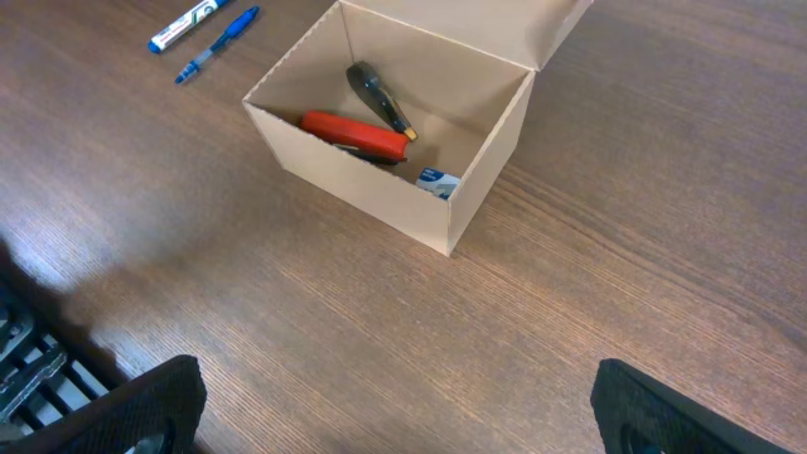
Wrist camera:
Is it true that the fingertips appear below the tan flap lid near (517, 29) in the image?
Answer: yes
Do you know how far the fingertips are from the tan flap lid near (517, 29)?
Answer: approx. 33.2 cm
